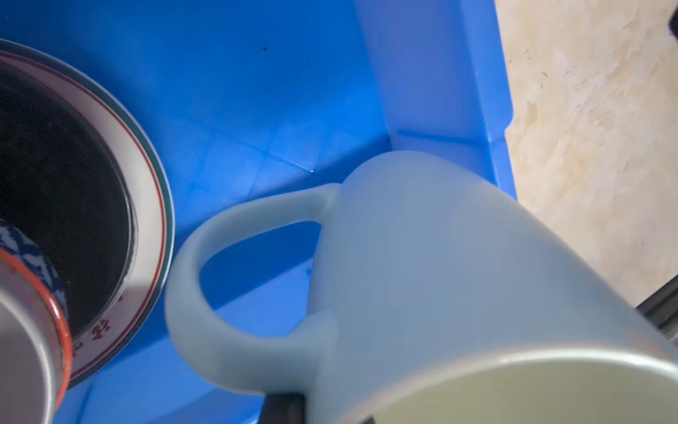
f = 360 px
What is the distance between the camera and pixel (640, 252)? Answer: 43.5 cm
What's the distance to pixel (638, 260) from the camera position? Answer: 43.7 cm
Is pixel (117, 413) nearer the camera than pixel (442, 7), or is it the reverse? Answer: pixel (442, 7)
